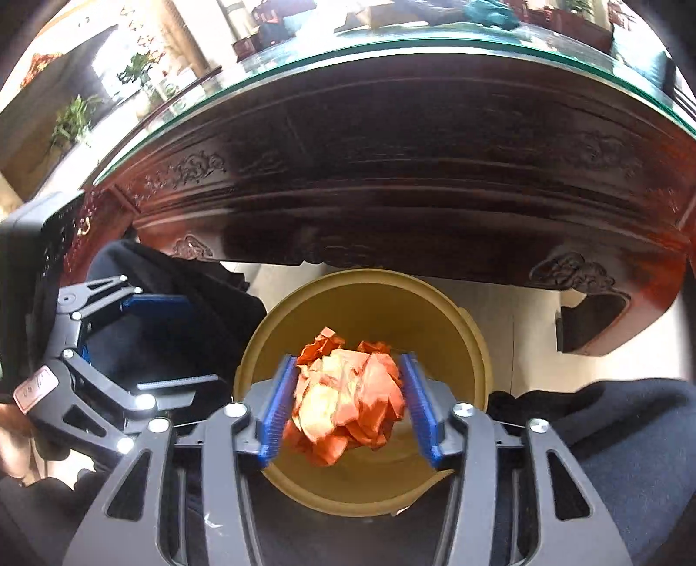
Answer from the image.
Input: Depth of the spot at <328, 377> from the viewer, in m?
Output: 0.10 meters.
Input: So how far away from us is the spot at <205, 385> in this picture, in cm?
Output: 12 centimeters.
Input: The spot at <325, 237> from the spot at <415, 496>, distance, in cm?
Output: 29 centimeters.
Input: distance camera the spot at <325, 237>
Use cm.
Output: 31 centimeters.
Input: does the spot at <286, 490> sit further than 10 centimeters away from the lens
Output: Yes.
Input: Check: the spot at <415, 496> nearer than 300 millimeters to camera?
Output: Yes.
